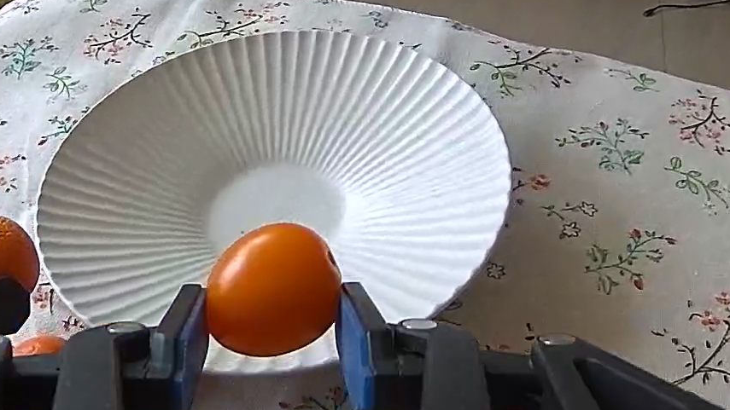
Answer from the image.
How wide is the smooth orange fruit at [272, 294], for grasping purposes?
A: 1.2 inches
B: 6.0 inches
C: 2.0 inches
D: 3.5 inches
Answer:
A
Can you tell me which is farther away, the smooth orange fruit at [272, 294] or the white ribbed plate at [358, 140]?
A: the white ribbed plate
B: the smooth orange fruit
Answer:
A
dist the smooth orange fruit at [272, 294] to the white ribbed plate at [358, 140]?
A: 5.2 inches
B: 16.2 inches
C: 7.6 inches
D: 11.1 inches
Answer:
C
